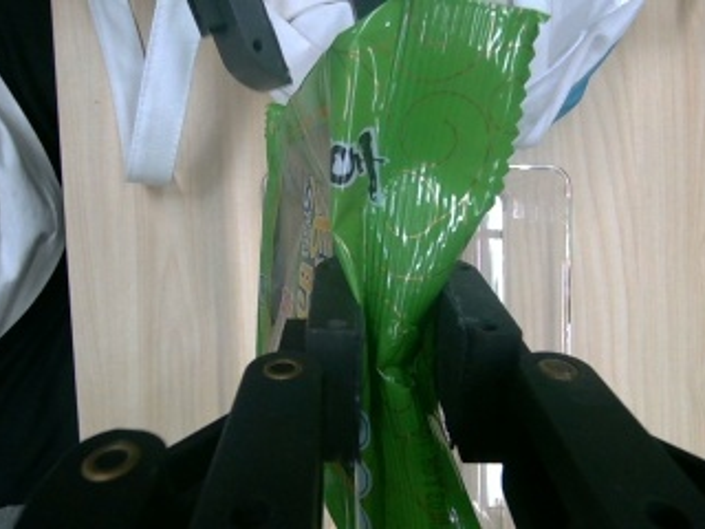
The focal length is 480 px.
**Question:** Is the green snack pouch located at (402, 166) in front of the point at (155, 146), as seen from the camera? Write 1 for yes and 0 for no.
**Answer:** 1

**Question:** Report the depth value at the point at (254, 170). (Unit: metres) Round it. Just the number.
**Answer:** 0.31

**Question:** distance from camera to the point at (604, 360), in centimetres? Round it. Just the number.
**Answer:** 33

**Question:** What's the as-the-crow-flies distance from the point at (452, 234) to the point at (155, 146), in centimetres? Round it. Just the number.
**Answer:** 22

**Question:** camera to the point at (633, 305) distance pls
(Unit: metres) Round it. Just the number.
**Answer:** 0.33

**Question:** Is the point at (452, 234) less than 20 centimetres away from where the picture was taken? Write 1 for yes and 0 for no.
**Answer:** 1

